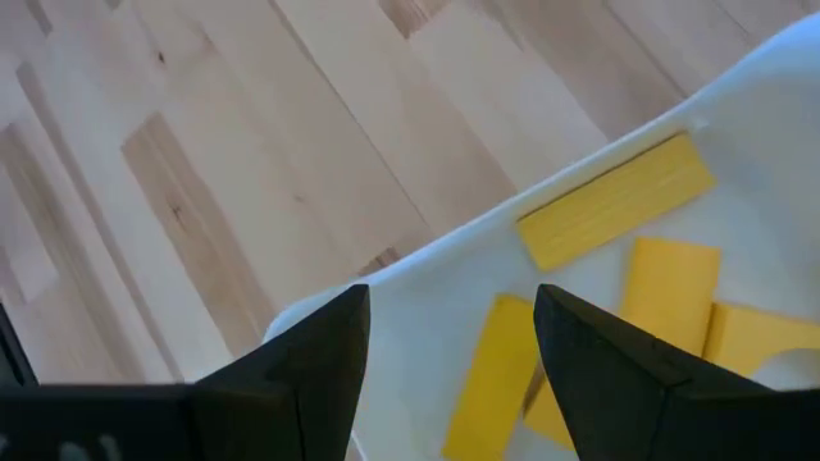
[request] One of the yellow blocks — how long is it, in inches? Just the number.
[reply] 3.0
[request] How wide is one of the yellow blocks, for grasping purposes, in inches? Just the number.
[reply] 1.0
